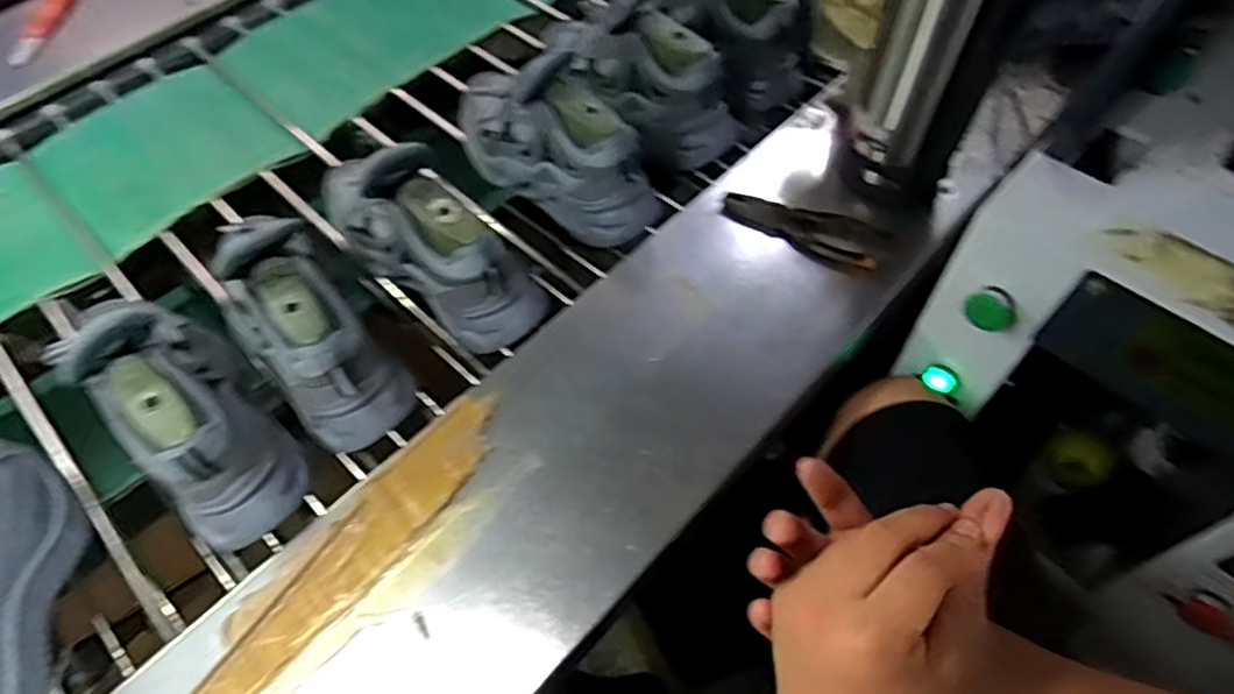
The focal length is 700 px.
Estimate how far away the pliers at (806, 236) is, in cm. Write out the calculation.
Edge pixels: (721, 207), (889, 241)
Physical size parallel to the image plane ≈ 18.5 cm
Apparent size = √((889 − 721)² + (241 − 207)²) = 171 px
Depth = focal length × physical size / apparent size = 700 × 18.5 / 171 = 75.7 cm
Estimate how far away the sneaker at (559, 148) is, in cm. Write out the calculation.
Edge pixels: (484, 71), (632, 240)
Physical size parallel to the image plane ≈ 25.3 cm
Apparent size = √((632 − 484)² + (240 − 71)²) = 225 px
Depth = focal length × physical size / apparent size = 700 × 25.3 / 225 = 78.7 cm
